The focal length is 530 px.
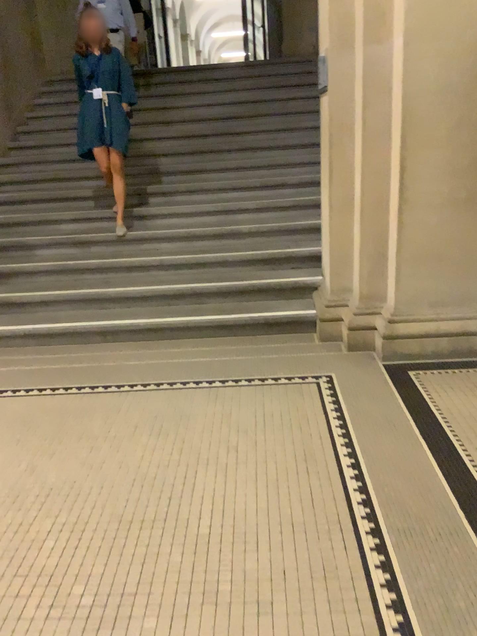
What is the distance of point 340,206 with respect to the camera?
3.45 m

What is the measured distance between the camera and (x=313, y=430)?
8.52 ft

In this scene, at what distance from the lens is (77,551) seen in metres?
1.92

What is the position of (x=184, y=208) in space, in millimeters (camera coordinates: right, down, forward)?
(-496, -946, 4926)

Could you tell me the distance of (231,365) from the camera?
3.37 metres

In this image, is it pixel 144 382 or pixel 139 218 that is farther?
pixel 139 218

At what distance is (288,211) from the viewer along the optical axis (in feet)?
15.6

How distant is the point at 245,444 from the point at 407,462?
73 cm

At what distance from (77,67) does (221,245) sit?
1.82m

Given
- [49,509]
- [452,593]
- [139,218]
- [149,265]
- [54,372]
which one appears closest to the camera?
[452,593]

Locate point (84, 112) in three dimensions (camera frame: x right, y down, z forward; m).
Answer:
(-1.23, -1.61, 4.29)

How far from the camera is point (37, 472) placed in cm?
241

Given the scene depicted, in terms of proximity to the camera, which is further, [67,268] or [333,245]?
[67,268]

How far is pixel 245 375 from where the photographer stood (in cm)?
322

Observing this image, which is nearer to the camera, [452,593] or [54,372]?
[452,593]

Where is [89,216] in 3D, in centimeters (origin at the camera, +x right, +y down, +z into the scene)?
(-135, -86, 486)

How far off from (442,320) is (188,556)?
2.10m

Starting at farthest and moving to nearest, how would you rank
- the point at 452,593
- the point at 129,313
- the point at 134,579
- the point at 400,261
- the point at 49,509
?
the point at 129,313 > the point at 400,261 > the point at 49,509 > the point at 134,579 > the point at 452,593

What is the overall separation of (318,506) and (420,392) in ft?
3.56

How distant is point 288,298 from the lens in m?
3.96

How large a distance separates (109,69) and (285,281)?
2192mm

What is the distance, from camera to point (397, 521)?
1968 mm

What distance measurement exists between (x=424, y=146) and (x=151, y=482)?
2.26 metres
